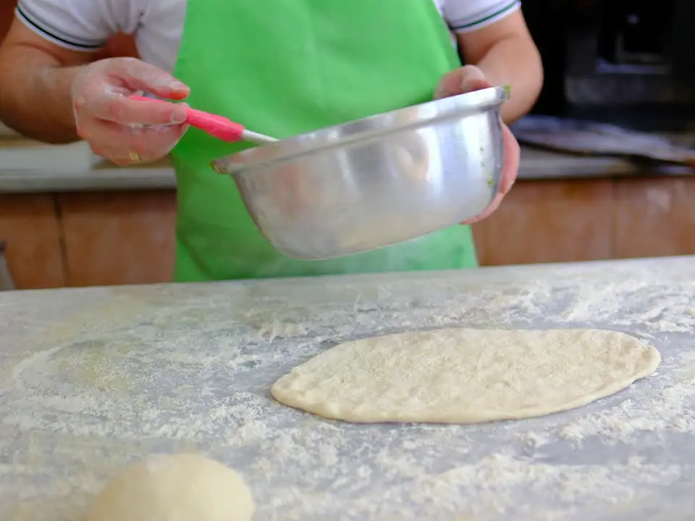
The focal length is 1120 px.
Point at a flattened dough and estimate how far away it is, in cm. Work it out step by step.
Position in the image: (466, 373)
Opposite edges: (271, 388), (658, 359)
Span in the image = √((658 − 271)² + (388 − 359)²) = 388 px
Physical span ≈ 36.5 cm
Distance = focal length × physical span ÷ span in the image = 1120 × 36.5 ÷ 388 = 105.4 cm
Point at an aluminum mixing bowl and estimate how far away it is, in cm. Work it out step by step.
Position in the image: (374, 176)
Opposite edges: (246, 207), (502, 142)
Span in the image = √((502 − 246)² + (207 − 142)²) = 264 px
Physical span ≈ 23.6 cm
Distance = focal length × physical span ÷ span in the image = 1120 × 23.6 ÷ 264 = 100.1 cm
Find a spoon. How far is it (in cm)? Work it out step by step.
Position in the image: (218, 125)
Opposite edges: (132, 95), (276, 142)
Span in the image = √((276 − 132)² + (142 − 95)²) = 151 px
Physical span ≈ 14.2 cm
Distance = focal length × physical span ÷ span in the image = 1120 × 14.2 ÷ 151 = 105.3 cm
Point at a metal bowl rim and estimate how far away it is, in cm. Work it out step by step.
Position in the image: (378, 121)
Opposite edges: (214, 168), (506, 94)
Span in the image = √((506 − 214)² + (168 − 94)²) = 301 px
Physical span ≈ 26.1 cm
Distance = focal length × physical span ÷ span in the image = 1120 × 26.1 ÷ 301 = 97.1 cm
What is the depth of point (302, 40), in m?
1.299
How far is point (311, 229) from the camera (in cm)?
101.5
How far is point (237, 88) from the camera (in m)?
1.295
